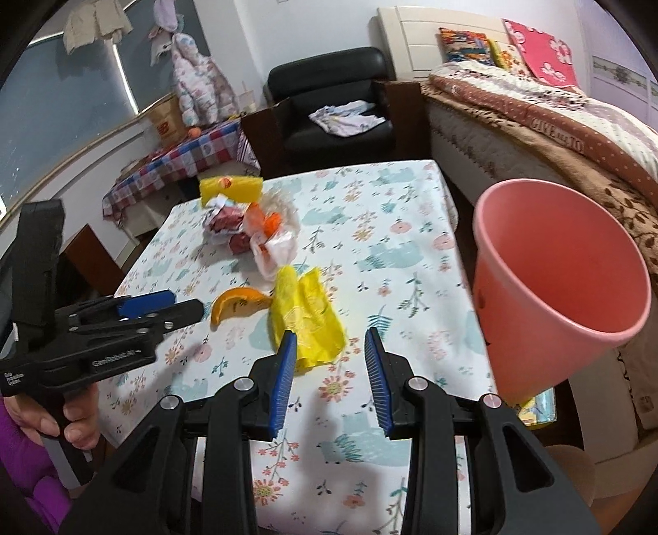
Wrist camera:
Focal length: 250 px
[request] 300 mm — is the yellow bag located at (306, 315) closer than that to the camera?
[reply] Yep.
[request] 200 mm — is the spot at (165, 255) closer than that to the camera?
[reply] Nope.
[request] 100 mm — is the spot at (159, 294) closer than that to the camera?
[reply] Nope.
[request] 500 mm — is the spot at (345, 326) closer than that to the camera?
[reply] Yep.
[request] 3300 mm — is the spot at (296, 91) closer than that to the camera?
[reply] Yep.
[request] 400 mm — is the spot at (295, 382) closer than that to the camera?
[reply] Yep.
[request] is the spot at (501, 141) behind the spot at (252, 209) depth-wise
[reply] Yep.
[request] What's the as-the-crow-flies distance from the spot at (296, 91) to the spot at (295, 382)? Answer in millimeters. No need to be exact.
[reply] 1726 mm.
